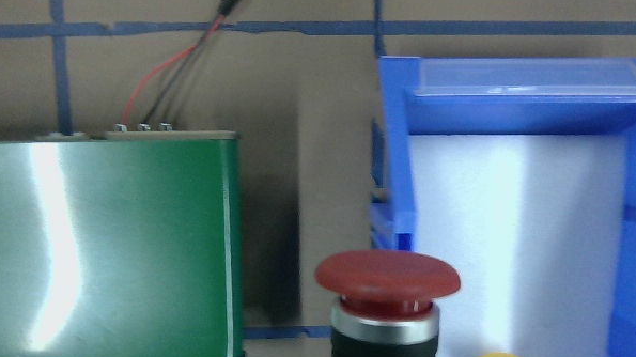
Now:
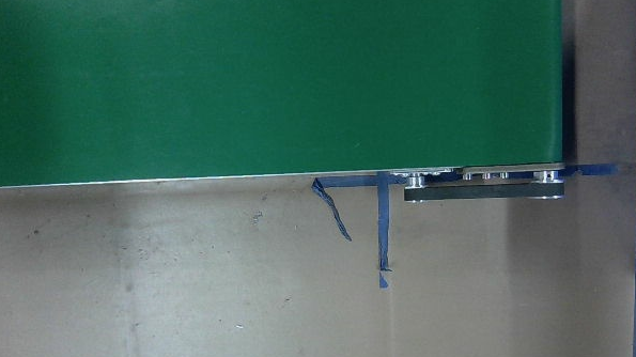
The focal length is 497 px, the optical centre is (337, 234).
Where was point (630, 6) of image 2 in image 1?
[361, 158]
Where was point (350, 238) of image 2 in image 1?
out of view
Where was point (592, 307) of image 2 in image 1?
out of view
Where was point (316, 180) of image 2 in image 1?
hidden
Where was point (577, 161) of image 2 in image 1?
[305, 323]
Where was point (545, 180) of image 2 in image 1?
out of view
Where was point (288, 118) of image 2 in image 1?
out of view
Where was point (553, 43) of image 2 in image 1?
[225, 230]
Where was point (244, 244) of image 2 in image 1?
out of view
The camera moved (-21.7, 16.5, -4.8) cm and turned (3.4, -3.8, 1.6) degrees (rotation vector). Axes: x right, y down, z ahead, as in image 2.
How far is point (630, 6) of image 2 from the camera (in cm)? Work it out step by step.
Match in image 1: (361, 158)
Lens distortion: small
Corrected for the turn = (361, 158) rotated by (-3.4, 3.8, -1.6) degrees = (392, 187)
Shift in x = 392 - 630 = -238 px
Pixels from centre = 392 - 337 = 55 px
Depth = (focal length * move right - pixels from centre * move ahead) / shift = (497 * (-21.7) - 55 * (-4.8)) / (-238) = (-10784.9 - (-264)) / (-238) = -10520.9 / (-238) = 44.2 cm
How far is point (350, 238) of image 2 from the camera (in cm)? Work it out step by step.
Match in image 1: out of view, so can't triangulate
Estimated depth: about 46.7 cm
